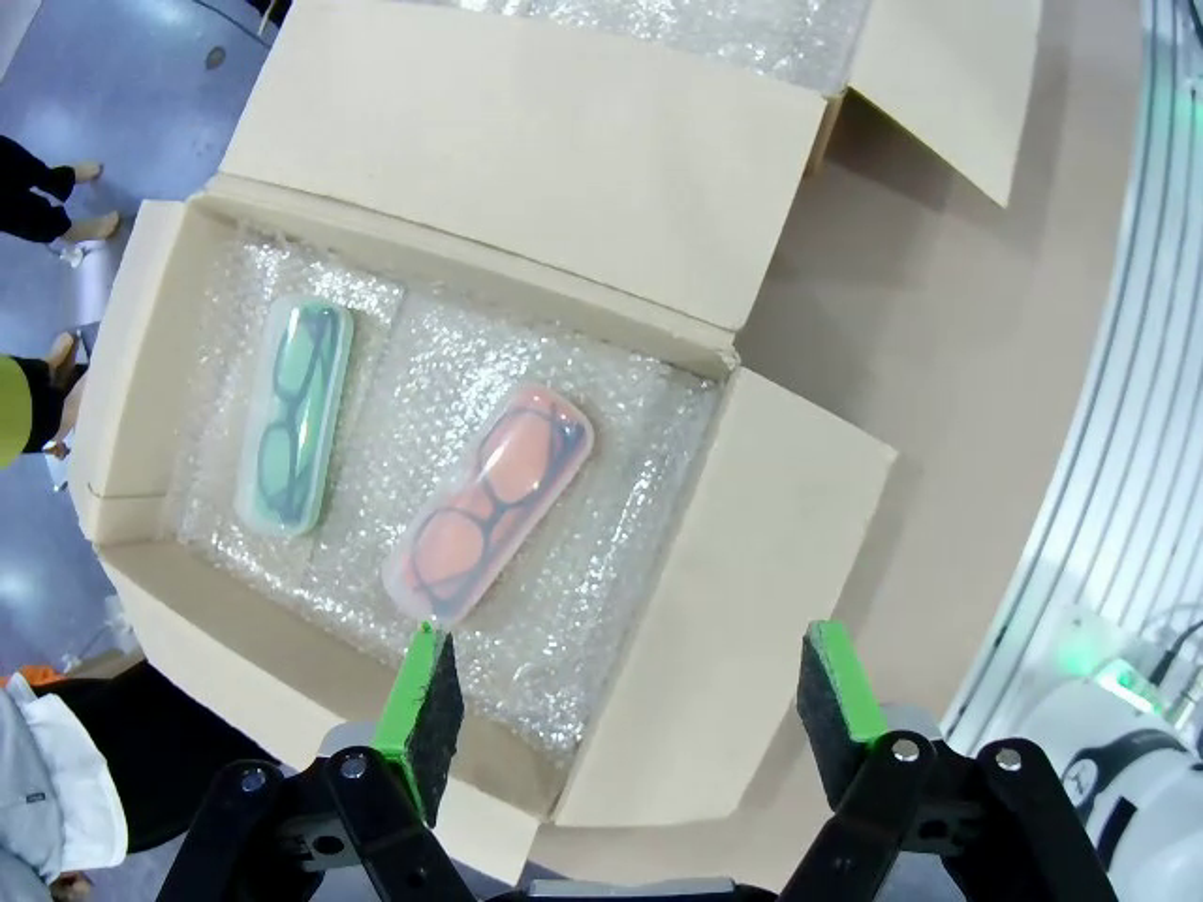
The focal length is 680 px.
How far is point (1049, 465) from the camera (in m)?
0.367
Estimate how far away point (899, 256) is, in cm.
38.1
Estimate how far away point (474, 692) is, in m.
0.432
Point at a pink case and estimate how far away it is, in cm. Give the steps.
Location: (465, 534)
Endpoints: (454, 482), (525, 537)
Size in the image = √((525 - 454)² + (537 - 482)²) = 90 px
True size ≈ 5.9 cm
Depth = focal length × true size / size in the image = 680 × 5.9 / 90 = 44.6 cm
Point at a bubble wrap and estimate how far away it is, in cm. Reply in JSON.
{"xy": [437, 361], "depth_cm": 43.2}
